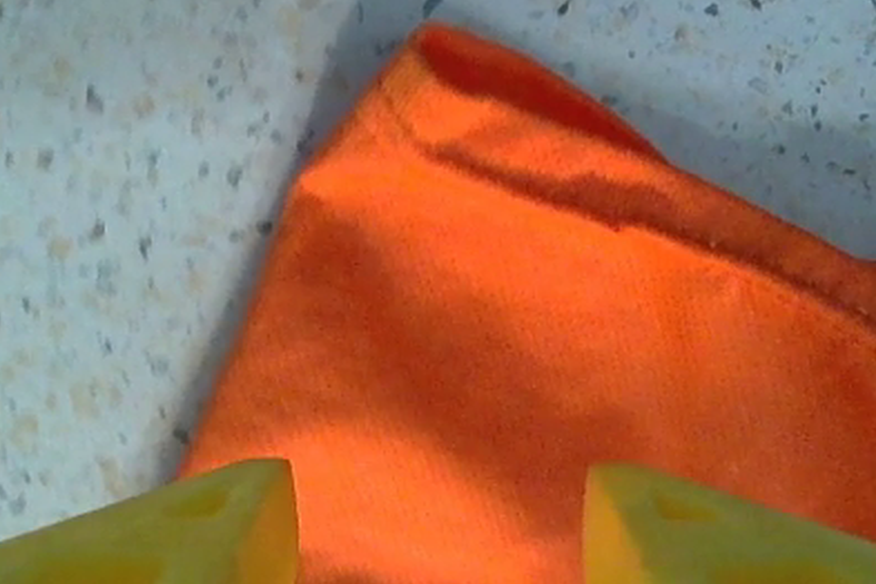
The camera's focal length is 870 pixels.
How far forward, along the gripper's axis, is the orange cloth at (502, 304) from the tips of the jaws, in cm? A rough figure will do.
6 cm
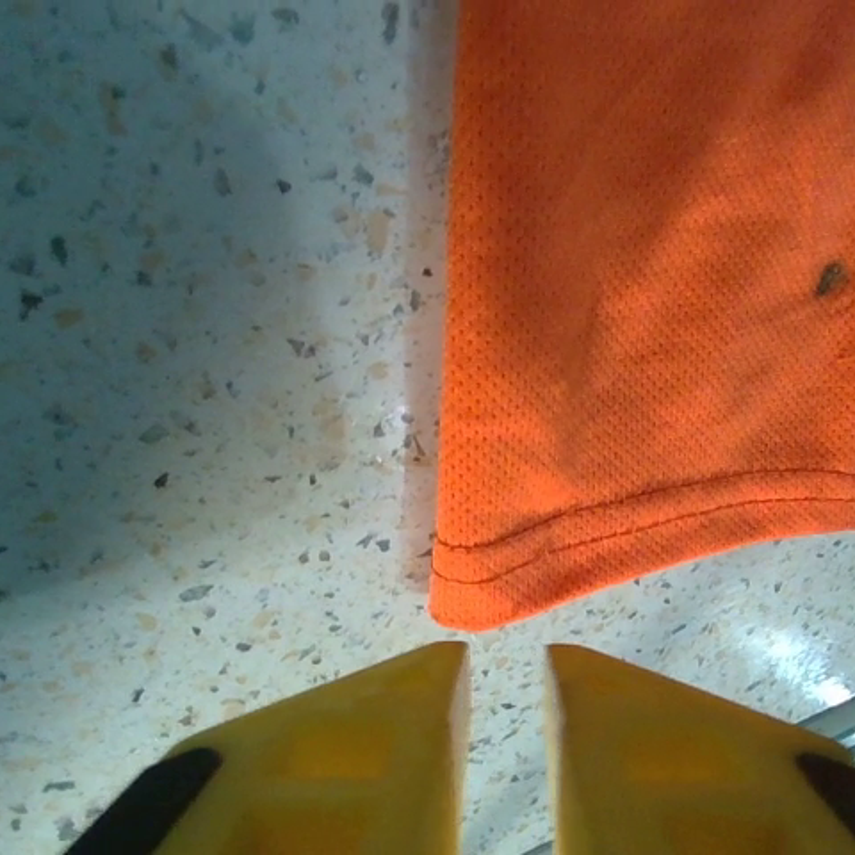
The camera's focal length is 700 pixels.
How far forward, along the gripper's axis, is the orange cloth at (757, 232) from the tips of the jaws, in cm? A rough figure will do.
5 cm
